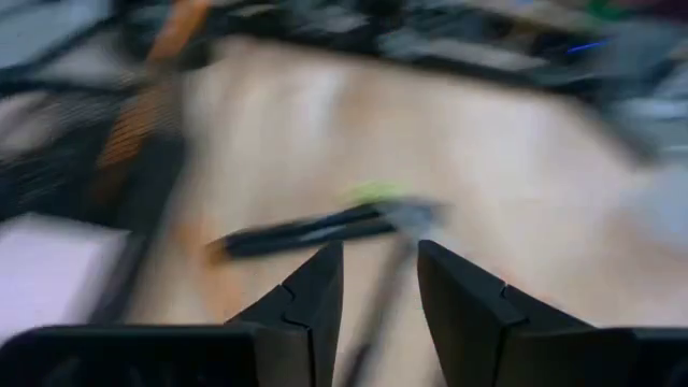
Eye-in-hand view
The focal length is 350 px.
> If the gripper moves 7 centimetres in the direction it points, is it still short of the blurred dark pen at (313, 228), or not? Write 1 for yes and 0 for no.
1
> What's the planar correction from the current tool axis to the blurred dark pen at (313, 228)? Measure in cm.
3.4 centimetres to the left / 5.4 centimetres down.
